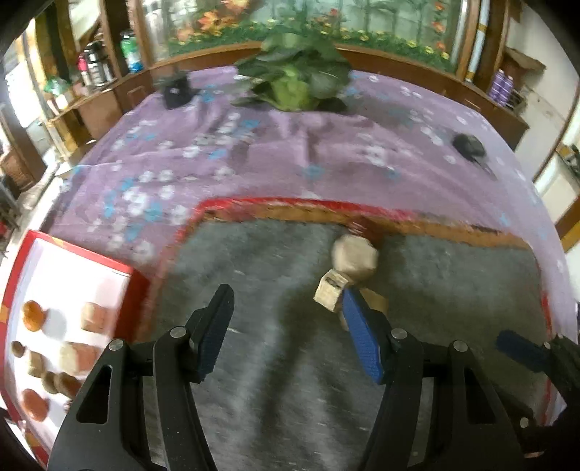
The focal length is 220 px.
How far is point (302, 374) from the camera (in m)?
0.114
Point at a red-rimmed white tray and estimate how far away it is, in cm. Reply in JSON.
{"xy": [97, 277], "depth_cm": 14.5}
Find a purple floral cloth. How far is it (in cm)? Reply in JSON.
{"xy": [389, 154], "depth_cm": 21.0}
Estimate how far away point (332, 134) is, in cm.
24.1
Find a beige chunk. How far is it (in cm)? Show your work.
Location: (355, 257)
Edges: (334, 244), (376, 269)
Apparent span = √((376 − 334)² + (269 − 244)²) = 49 px
True span ≈ 3.2 cm
Depth = focal length × true span / apparent span = 220 × 3.2 / 49 = 14.4 cm
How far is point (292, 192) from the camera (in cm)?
18.4
